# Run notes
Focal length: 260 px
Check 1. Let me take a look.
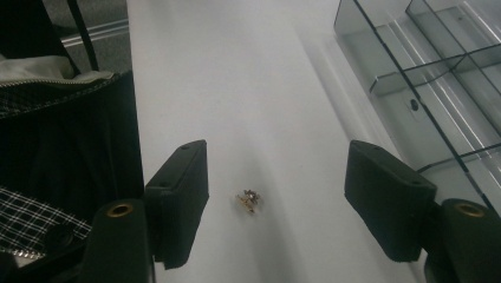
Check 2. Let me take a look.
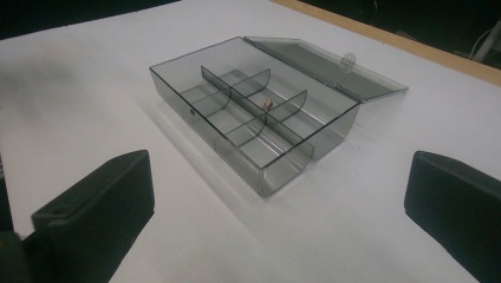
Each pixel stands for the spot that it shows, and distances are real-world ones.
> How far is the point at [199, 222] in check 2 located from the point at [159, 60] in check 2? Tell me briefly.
Somewhere around 272 mm.
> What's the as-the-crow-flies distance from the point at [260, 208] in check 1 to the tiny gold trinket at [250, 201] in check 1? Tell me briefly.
Looks like 8 mm.
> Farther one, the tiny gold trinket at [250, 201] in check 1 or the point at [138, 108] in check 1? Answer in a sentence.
The point at [138, 108] in check 1 is further away.
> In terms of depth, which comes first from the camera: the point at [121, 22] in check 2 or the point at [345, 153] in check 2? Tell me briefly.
The point at [345, 153] in check 2, it seems.
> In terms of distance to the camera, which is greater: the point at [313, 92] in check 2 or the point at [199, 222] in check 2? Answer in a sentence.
The point at [313, 92] in check 2 is more distant.
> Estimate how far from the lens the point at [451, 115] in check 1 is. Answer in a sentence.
It's roughly 170 mm from the lens.
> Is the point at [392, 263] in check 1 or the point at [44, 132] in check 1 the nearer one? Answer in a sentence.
I'd say the point at [392, 263] in check 1.
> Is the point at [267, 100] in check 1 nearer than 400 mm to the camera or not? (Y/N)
Y
